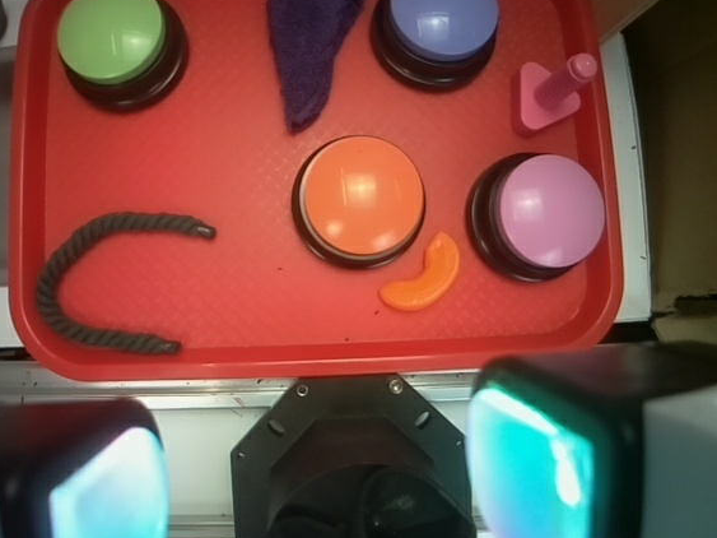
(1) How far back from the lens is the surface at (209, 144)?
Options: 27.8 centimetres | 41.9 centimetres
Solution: 27.8 centimetres
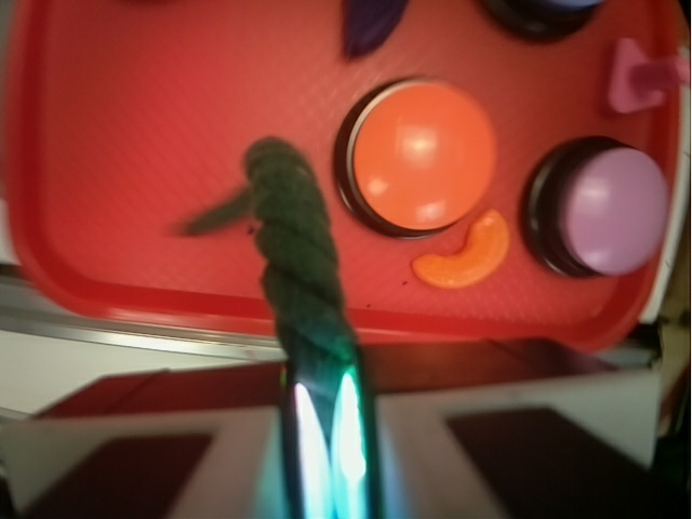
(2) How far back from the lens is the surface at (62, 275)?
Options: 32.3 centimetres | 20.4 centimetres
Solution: 20.4 centimetres
